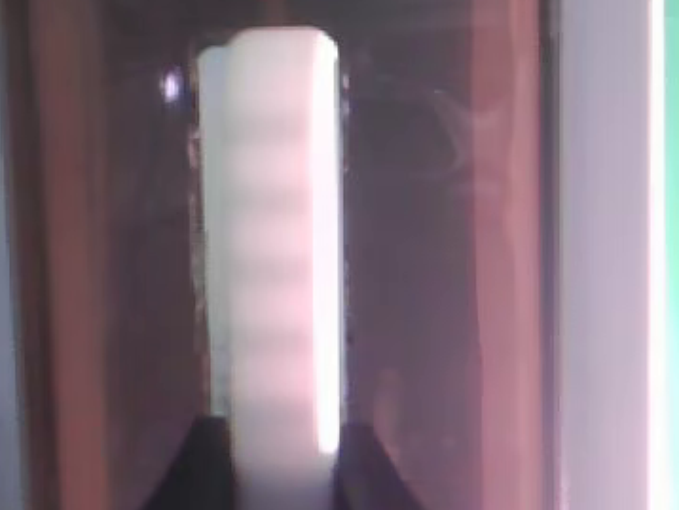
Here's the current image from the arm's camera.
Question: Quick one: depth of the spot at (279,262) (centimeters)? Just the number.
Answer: 9.9

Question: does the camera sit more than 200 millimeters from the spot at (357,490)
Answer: No.

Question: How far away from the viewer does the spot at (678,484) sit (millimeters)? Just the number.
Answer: 358

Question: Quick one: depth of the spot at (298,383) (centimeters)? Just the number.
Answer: 10.0

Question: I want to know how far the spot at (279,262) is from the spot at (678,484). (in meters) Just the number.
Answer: 0.302

